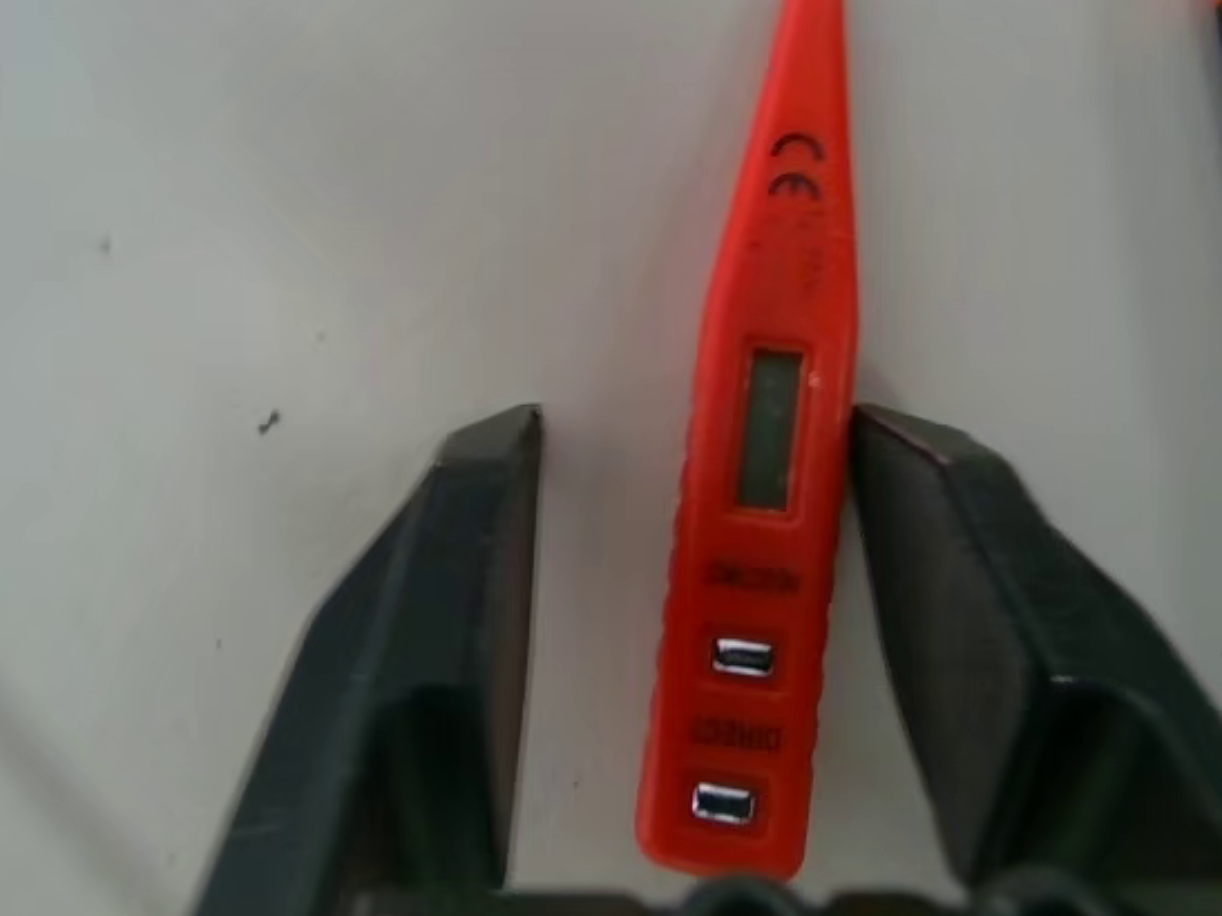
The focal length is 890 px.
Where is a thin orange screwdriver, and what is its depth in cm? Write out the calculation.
Position in the image: (771, 414)
Edges: (699, 355), (854, 372)
Span in the image = sqrt((854 - 699)^2 + (372 - 355)^2) = 156 px
Real span: about 1.6 cm
Distance from the camera = focal length * real span / span in the image = 890 * 1.6 / 156 = 9.1 cm
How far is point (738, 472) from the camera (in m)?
0.090
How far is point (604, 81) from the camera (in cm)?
10.2
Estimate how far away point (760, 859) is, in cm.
9.2
